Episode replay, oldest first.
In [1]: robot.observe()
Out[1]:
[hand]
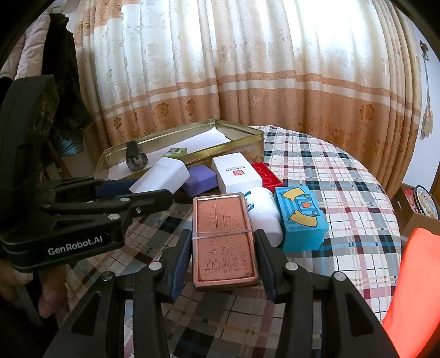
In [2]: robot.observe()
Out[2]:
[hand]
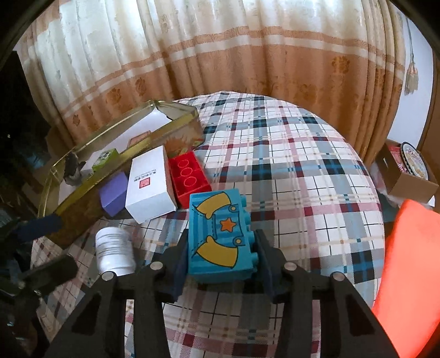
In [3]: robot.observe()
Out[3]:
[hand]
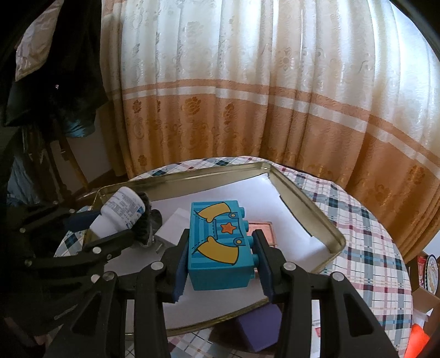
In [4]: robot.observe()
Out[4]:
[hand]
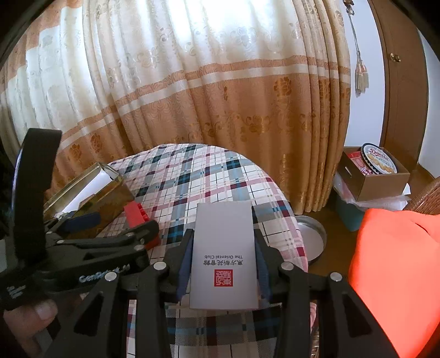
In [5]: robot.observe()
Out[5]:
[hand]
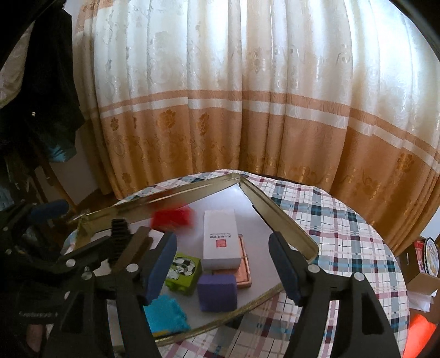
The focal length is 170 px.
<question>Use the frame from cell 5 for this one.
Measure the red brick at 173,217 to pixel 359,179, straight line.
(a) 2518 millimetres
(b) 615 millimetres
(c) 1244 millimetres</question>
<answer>(b)</answer>
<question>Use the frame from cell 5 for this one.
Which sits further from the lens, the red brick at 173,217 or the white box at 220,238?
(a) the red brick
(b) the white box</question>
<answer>(a)</answer>
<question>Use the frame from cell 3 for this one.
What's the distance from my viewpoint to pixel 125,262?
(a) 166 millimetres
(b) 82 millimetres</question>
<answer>(a)</answer>
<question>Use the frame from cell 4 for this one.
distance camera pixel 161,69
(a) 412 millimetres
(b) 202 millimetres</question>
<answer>(a)</answer>
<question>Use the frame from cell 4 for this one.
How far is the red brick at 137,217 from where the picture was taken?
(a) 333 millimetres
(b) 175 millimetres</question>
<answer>(b)</answer>
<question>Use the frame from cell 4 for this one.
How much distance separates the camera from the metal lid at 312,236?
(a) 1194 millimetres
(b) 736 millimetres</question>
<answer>(b)</answer>
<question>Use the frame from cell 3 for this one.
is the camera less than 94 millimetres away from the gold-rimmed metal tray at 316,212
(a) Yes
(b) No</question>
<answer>(b)</answer>
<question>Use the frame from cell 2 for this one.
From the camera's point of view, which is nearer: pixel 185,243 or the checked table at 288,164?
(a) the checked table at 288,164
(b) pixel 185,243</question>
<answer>(b)</answer>
